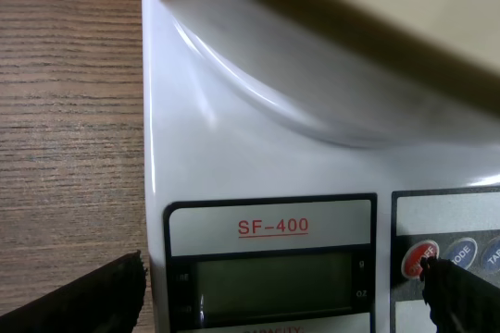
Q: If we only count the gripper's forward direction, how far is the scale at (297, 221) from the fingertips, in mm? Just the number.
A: 8
